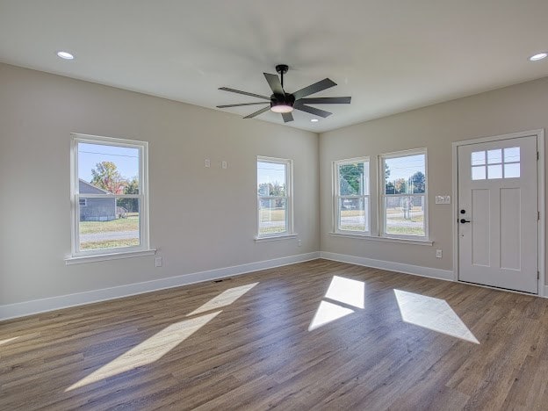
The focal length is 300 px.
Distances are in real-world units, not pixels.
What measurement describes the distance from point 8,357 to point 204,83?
3466 mm

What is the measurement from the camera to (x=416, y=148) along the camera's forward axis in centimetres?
504

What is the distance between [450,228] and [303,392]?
383 centimetres

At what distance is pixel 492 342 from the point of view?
2.66 m

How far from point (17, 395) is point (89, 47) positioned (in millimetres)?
3042

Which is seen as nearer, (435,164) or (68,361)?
(68,361)

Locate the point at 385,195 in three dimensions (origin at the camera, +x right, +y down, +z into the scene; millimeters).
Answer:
(2100, -191, 5609)

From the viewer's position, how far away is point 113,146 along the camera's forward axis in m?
4.09

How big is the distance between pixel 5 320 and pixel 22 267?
580 mm

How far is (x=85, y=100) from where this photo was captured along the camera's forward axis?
380cm

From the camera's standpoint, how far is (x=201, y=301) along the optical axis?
383 centimetres

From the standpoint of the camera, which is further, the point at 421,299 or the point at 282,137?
the point at 282,137

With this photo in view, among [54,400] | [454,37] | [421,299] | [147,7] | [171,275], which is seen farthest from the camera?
[171,275]

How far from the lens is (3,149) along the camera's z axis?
10.8 feet

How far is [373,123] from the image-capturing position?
564 centimetres

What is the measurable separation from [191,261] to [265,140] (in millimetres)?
2619

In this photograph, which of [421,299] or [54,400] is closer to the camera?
[54,400]

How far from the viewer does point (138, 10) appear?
7.88ft

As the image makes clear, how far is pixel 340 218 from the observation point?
21.1 ft

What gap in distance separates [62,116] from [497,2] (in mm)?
4570

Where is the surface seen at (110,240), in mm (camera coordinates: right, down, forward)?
(-2236, 473, 4051)

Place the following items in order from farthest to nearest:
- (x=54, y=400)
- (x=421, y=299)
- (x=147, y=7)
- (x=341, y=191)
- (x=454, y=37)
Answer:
1. (x=341, y=191)
2. (x=421, y=299)
3. (x=454, y=37)
4. (x=147, y=7)
5. (x=54, y=400)

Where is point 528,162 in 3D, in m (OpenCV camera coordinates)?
(3.37, -0.58, 3.93)
